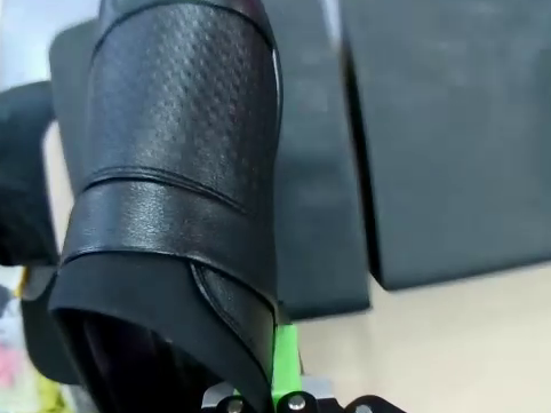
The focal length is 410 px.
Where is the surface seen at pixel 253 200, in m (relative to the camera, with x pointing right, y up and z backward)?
(-0.007, 0.002, -0.124)

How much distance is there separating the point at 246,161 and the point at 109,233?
4.6 centimetres

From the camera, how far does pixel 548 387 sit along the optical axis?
33.5 cm

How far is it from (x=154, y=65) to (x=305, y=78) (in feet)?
0.546

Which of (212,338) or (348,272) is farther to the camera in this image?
(348,272)

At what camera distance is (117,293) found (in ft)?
0.307

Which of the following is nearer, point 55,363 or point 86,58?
point 86,58

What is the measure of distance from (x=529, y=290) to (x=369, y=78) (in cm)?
25.7

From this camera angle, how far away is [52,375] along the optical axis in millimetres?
896

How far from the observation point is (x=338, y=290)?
297 mm

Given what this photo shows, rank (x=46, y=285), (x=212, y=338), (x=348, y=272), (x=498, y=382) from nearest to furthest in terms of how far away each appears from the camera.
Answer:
(x=212, y=338), (x=348, y=272), (x=498, y=382), (x=46, y=285)

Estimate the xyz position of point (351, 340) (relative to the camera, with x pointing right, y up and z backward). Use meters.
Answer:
(0.069, -0.120, -0.356)

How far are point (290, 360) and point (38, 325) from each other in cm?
101.0

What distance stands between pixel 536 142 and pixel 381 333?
21.2cm

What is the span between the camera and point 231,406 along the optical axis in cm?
10.4

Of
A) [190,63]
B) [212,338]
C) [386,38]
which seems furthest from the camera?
[386,38]

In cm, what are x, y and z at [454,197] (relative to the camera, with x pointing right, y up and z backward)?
(13.0, 0.8, -28.5)

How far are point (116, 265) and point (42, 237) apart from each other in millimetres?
752

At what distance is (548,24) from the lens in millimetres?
257

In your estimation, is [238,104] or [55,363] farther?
[55,363]

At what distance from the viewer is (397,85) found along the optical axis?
27.3 centimetres

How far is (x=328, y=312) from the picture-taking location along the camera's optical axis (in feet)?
0.984

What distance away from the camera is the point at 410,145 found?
280 mm
